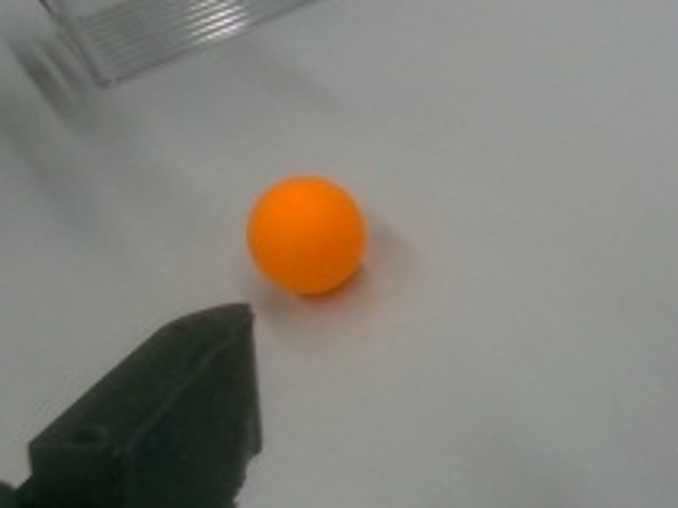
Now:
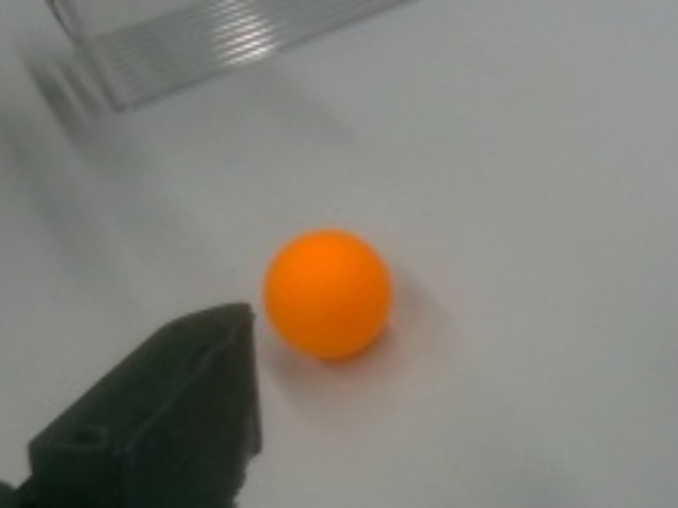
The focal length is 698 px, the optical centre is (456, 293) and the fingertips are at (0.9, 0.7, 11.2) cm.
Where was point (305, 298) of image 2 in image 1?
[286, 238]
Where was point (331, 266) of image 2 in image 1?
[309, 209]
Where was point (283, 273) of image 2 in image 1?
[264, 214]
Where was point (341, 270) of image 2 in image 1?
[319, 213]
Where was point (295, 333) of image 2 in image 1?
[277, 271]
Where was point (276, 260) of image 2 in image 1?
[259, 202]
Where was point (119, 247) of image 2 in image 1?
[114, 210]
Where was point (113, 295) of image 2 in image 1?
[109, 253]
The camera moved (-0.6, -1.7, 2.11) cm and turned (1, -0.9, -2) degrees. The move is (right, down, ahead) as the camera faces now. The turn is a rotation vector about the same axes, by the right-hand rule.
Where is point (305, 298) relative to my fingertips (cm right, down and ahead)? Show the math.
Match in image 1: (286, 238)
Lens distortion: small
Corrected for the turn = (286, 238) rotated by (-1, 0.9, 2) degrees = (300, 245)
Shift in y = 245 - 298 = -53 px
Pixels from centre = 245 - 293 = -48 px
Depth = (focal length · move down - pixels from centre · move ahead) / shift = (698 · (-1.7) - (-48) · 2.11) / (-53) = (-1186.6 - (-101.28)) / (-53) = -1085.32 / (-53) = 20.5 cm
Right of the camera = (x - centre x) · depth / focal length = (305 - 456) · 20.5 / 698 = -4.4 cm
Down from the camera = (y - centre y) · depth / focal length = (298 - 293) · 20.5 / 698 = 0.1 cm
From the fingertips = (right, down, depth) - fingertips = (-4.4, 0.1, 20.5) - (0.9, 0.7, 11.2) = (-5.3, -0.6, 9.3) cm
Between the fingers? no
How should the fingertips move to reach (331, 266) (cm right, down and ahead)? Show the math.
Match in image 1: (309, 209)
Lens distortion: small
Corrected for the turn = (309, 209) rotated by (-1, 0.9, 2) degrees = (323, 217)
Shift in y = 217 - 266 = -49 px
Pixels from centre = 217 - 293 = -76 px
Depth = (focal length · move down - pixels from centre · move ahead) / shift = (698 · (-1.7) - (-76) · 2.11) / (-49) = (-1186.6 - (-160.36)) / (-49) = -1026.24 / (-49) = 20.9 cm
Right of the camera = (x - centre x) · depth / focal length = (331 - 456) · 20.9 / 698 = -3.7 cm
Down from the camera = (y - centre y) · depth / focal length = (266 - 293) · 20.9 / 698 = -0.8 cm
From the fingertips = (right, down, depth) - fingertips = (-3.7, -0.8, 20.9) - (0.9, 0.7, 11.2) = (-4.6, -1.5, 9.7) cm
Between the fingers? no
